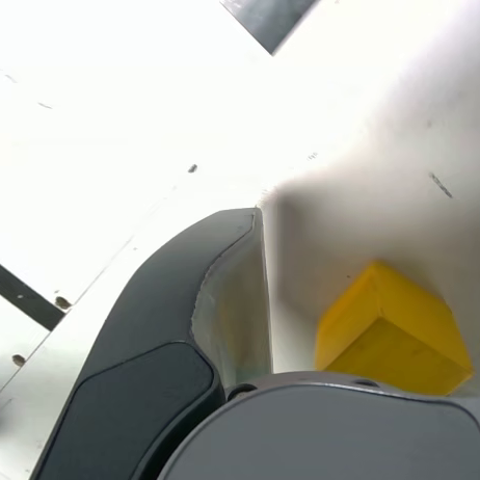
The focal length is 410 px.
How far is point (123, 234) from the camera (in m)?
0.19
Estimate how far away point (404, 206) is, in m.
0.15
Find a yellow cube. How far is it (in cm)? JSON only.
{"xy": [391, 332], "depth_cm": 13.3}
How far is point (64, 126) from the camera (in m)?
0.17
